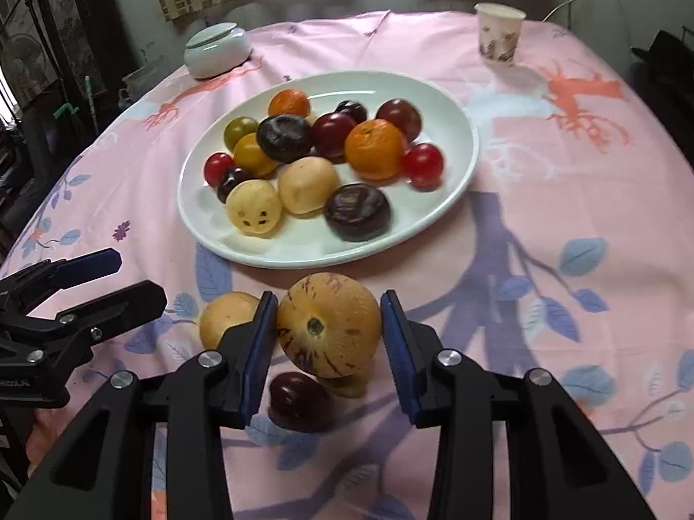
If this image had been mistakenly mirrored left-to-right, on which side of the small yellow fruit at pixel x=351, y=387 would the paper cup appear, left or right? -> Left.
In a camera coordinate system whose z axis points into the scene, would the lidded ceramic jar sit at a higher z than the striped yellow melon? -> Yes.
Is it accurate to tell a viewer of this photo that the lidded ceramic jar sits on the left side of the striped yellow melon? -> Yes.
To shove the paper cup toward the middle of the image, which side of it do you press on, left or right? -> Right.
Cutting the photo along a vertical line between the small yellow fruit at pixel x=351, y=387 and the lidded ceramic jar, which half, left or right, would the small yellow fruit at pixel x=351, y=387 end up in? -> Right.
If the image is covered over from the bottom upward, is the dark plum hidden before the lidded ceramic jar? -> Yes.
